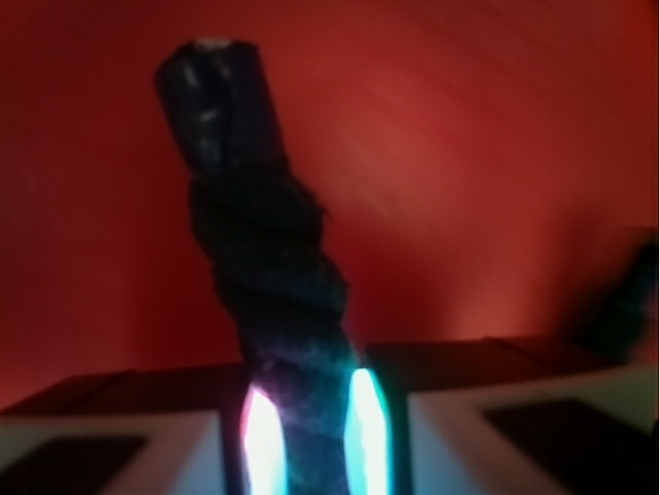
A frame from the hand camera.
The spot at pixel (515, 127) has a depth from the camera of 8.0cm.
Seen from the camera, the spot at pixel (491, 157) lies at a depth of 8.1cm.
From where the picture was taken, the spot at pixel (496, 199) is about 8.4cm away.
